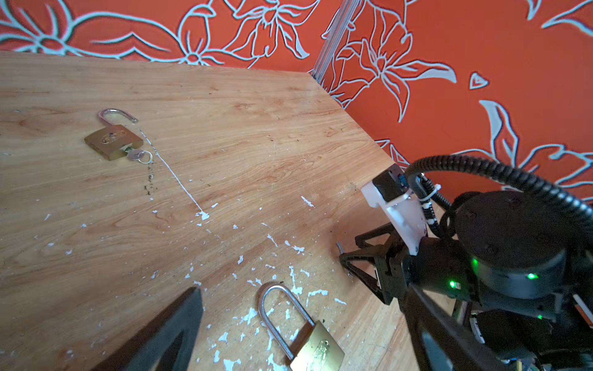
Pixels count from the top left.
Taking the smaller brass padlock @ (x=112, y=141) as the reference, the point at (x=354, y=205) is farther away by 15.2 centimeters.
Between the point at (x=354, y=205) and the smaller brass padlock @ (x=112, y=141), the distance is 40.8 centimeters.
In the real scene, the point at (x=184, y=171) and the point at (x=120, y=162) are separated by 7.8 centimeters, point to point.
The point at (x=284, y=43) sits 64.5 centimeters from the camera.
